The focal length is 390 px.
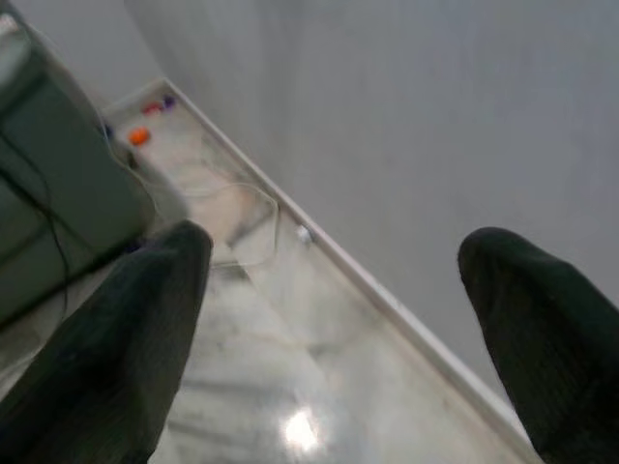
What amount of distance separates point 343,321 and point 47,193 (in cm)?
72.6

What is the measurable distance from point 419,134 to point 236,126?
718 millimetres

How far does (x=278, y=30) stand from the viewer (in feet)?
1.580

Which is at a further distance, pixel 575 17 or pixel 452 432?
pixel 452 432

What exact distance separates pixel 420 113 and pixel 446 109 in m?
0.035

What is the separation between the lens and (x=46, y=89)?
2.788ft

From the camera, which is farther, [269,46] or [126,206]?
[126,206]

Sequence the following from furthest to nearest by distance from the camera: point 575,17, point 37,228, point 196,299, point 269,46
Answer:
point 37,228
point 269,46
point 575,17
point 196,299

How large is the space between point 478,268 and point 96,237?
108.4cm

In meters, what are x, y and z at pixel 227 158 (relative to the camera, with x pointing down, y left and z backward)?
(-0.228, 0.256, -1.273)

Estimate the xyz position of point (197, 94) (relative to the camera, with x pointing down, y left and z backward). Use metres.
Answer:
(-0.411, 0.334, -1.199)

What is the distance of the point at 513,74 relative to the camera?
0.799 ft

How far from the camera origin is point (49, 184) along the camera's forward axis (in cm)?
89.0

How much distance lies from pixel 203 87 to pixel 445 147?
0.891 meters

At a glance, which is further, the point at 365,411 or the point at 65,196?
the point at 65,196

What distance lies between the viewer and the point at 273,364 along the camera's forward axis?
0.808 meters

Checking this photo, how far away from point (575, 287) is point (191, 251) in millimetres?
74

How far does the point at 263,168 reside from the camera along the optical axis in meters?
1.020

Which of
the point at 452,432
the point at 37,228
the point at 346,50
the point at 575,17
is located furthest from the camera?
the point at 37,228

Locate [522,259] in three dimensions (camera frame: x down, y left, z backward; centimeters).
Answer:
(0.6, -4.3, -7.8)

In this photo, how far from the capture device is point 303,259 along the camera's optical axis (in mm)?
938

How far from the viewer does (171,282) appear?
0.239 feet

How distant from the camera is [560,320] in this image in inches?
2.53
